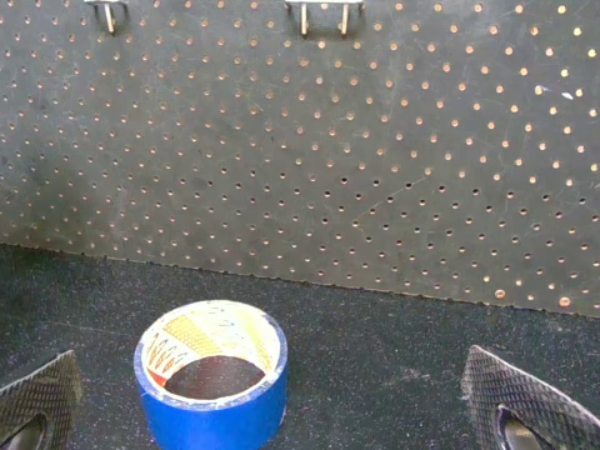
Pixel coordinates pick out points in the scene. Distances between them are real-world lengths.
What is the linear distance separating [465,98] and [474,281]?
156mm

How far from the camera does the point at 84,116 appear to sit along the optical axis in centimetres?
35.2

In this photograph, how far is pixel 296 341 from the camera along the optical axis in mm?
323

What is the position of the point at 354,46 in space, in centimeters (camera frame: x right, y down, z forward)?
(3.9, -12.9, 30.0)

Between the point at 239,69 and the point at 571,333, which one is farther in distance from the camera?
the point at 571,333

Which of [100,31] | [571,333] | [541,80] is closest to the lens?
[541,80]

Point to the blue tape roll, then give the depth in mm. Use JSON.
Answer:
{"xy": [210, 376], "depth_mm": 288}

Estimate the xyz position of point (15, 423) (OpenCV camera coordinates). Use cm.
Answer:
(-5.1, 3.5, 6.9)

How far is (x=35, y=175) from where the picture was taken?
38.4 centimetres

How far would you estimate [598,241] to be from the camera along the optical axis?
0.34 m

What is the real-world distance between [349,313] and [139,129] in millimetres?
243

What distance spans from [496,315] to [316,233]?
16.9 centimetres

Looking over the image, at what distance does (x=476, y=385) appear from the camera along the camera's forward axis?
0.10 meters

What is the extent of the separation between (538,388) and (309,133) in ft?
0.91

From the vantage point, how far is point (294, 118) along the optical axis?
1.075 feet

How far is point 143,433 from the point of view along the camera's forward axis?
246mm

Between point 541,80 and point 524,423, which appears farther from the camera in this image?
point 541,80

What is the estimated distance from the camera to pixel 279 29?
0.30 m
